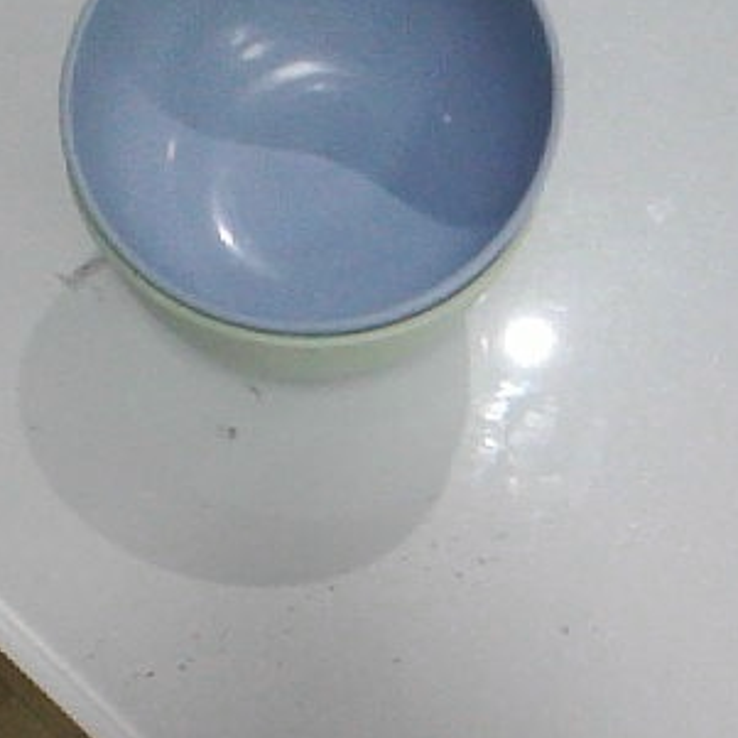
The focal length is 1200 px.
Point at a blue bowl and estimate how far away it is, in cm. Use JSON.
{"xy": [310, 158], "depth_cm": 38.4}
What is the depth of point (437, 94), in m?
0.370
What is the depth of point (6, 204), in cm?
40.0
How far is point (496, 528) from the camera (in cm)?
36.4
